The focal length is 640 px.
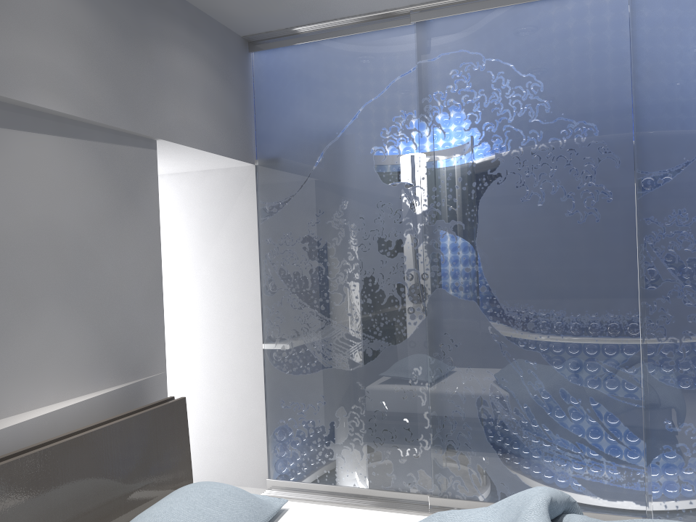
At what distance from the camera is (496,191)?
11.1 ft

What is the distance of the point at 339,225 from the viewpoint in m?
3.73

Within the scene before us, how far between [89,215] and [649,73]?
2645 mm

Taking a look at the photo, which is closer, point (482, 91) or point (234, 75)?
point (482, 91)

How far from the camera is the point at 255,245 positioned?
3958 mm

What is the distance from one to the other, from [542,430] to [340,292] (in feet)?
4.34

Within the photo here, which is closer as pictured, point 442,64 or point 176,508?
point 176,508

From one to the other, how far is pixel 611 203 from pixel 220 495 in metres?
2.27

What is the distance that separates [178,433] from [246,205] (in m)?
1.63

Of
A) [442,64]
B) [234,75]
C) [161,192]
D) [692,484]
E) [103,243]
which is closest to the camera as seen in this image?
[103,243]

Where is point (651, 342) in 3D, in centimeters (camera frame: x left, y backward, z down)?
(-147, -312, 39)

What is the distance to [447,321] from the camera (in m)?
3.50

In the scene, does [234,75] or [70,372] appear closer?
[70,372]

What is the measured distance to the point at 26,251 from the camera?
91.2 inches

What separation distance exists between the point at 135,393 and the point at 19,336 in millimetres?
652

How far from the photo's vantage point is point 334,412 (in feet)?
12.3

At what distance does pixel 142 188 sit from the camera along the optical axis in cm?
294

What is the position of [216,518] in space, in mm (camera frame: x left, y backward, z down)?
(442, -2153, 867)

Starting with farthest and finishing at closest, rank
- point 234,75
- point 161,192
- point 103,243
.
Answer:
1. point 161,192
2. point 234,75
3. point 103,243

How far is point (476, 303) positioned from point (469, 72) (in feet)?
4.04

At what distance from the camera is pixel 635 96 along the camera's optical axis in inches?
123

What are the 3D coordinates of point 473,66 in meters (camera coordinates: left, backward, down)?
(-0.66, -3.42, -1.03)

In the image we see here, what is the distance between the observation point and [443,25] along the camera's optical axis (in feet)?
11.4
